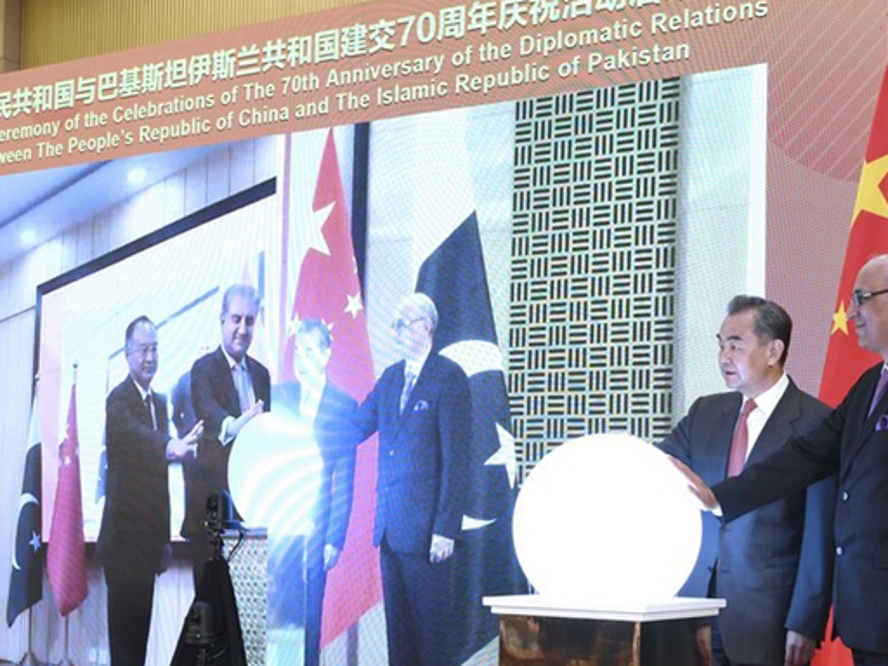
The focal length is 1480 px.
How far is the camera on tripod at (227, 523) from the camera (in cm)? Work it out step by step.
Opposite edges: (212, 494), (236, 550)
True size ≈ 24.0 cm
Size in pixels = √((236 − 212)² + (550 − 494)²) = 61 px
Distance from the camera = focal length × true size / size in pixels = 1480 × 24.0 / 61 = 582.3 cm
